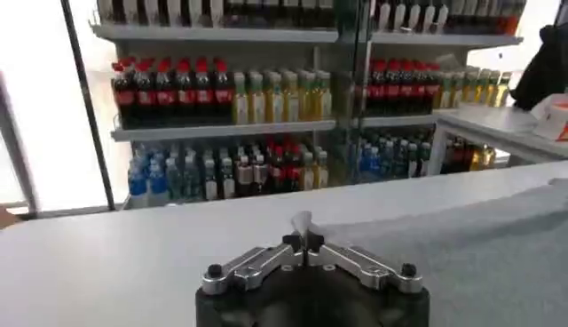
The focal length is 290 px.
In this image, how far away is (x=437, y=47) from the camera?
166.8 centimetres

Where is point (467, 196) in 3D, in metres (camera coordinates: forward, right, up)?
(0.495, 0.310, -0.050)

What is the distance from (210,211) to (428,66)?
4.409 feet

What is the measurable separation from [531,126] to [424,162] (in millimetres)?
526

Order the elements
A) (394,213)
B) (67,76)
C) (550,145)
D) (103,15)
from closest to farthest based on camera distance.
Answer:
(394,213) < (550,145) < (103,15) < (67,76)

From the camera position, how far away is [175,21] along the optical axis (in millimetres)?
1044

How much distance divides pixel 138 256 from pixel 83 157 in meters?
1.672

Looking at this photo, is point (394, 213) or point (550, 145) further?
point (550, 145)

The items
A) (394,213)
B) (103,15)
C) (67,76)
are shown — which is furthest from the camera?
(67,76)

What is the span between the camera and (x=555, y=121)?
0.838 m

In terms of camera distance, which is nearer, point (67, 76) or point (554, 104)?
point (554, 104)

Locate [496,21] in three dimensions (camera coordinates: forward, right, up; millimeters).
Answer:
(1399, 1019, 700)

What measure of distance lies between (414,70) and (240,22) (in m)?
0.811

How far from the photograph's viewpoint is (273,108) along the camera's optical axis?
3.985ft

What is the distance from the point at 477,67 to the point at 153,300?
6.302 feet

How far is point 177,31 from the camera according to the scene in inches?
40.59

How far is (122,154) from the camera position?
155.7 centimetres

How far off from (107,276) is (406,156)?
141.0cm

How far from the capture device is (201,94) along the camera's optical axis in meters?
1.124

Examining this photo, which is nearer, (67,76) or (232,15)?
(232,15)

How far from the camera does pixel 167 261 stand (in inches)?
13.22

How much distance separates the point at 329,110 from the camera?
127.7 cm

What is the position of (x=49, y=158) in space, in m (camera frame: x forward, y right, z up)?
(1.636, -1.328, 0.049)
